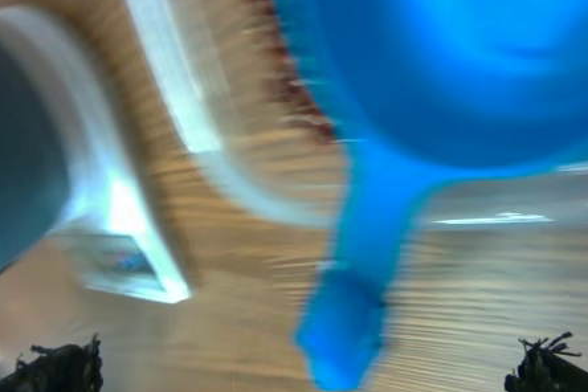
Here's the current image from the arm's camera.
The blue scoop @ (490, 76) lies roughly 9 cm from the fingertips.
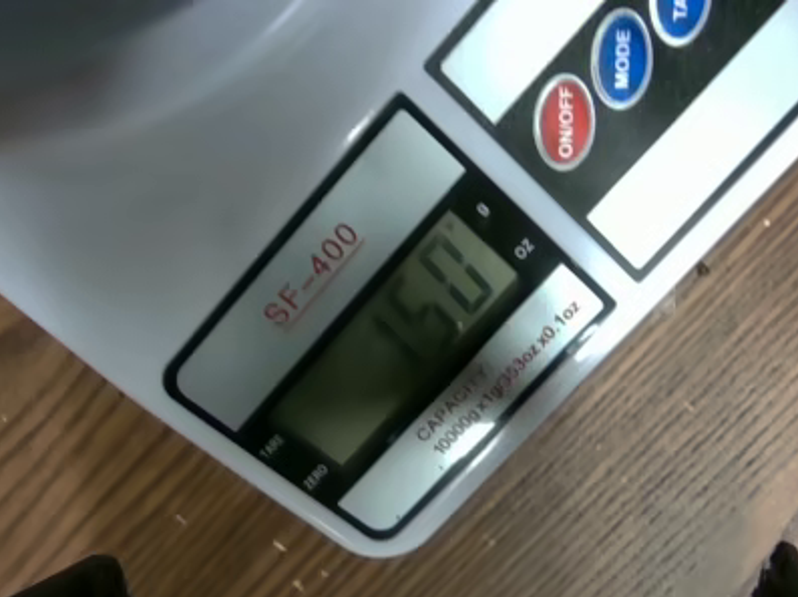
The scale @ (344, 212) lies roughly 7 cm from the fingertips.
